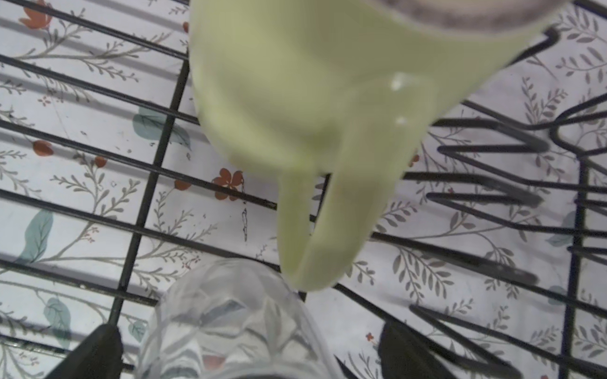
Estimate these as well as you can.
Find the depth of the spot at <388, 279>.
(A) 191 mm
(B) 91 mm
(C) 43 mm
A
Verify: the spot at <164, 285> has smaller depth from the camera than the spot at <454, 276>.
(A) Yes
(B) No
A
Depth reading at the spot at <473, 191>?
(A) 316 mm
(B) 474 mm
(C) 211 mm
C
How much distance lies between the spot at <454, 276> and the spot at <169, 284>, point to point?
(A) 317 mm
(B) 162 mm
B
Depth to the spot at <3, 218>, please.
(A) 129 mm
(B) 273 mm
A
